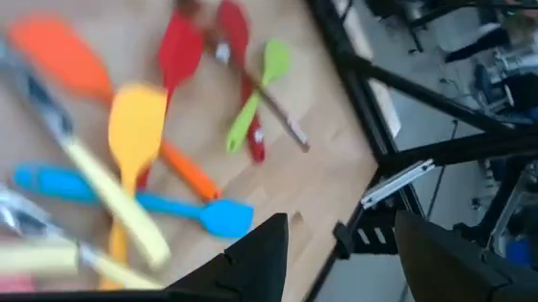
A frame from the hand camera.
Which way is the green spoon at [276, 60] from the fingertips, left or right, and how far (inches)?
2.2 in to the left
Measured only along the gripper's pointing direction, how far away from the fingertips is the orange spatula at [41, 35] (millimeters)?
148 mm
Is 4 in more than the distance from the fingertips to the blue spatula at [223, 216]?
no
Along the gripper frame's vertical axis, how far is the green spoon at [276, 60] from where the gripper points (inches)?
1.9 in up
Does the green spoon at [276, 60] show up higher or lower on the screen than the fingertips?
higher
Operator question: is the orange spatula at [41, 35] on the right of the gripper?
no
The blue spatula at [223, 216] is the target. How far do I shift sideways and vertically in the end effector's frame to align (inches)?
3.9 in to the left and 3.9 in down
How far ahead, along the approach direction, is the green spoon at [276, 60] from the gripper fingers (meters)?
0.340 m
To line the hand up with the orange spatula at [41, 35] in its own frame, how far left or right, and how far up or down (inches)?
8.2 in to the left and 2.7 in up
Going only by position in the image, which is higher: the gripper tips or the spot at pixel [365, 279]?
the gripper tips
